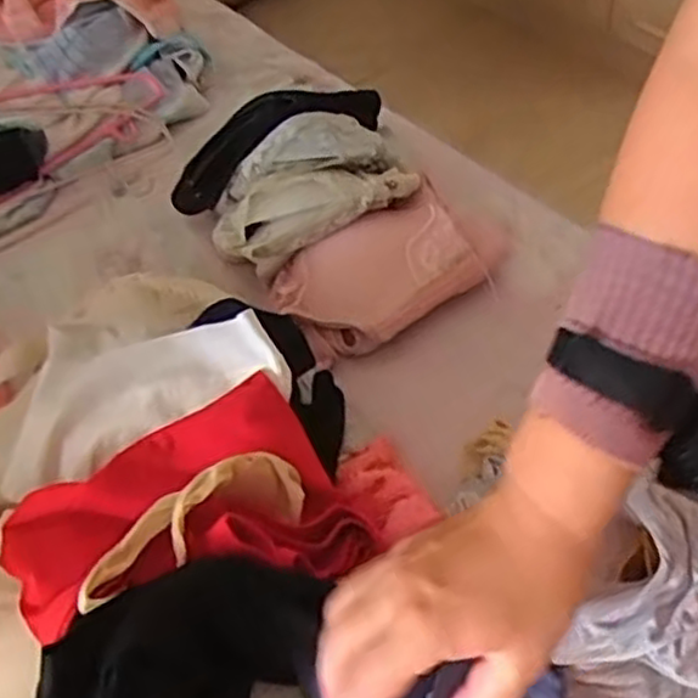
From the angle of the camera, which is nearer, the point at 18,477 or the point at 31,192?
the point at 18,477

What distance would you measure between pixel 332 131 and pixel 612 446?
1.340ft

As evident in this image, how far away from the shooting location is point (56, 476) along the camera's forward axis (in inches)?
20.66

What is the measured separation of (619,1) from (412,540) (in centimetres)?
131.9

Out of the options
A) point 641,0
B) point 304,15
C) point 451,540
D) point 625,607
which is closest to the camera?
point 451,540

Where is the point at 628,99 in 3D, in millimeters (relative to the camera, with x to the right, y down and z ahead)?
(622, -556, 1732)

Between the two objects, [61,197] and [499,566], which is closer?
[499,566]

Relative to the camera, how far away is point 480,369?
0.65m

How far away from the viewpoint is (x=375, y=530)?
1.679 feet

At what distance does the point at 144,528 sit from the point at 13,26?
0.64 meters

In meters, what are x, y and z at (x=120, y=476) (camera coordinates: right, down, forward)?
(-0.136, 0.075, 0.498)

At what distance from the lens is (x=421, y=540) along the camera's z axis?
0.39m

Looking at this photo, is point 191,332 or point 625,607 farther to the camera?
point 191,332

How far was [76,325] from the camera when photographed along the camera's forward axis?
2.044 feet

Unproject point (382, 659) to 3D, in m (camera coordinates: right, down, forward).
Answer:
(0.015, 0.135, 0.368)

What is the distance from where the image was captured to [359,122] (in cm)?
71.8

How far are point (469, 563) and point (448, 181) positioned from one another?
0.47m

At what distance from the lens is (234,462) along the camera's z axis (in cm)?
47.3

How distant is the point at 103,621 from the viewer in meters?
0.39

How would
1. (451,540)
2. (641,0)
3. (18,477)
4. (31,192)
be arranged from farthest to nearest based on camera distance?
1. (641,0)
2. (31,192)
3. (18,477)
4. (451,540)

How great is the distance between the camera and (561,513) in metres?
0.36

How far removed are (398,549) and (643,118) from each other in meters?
0.23

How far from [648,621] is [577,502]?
14.7 centimetres
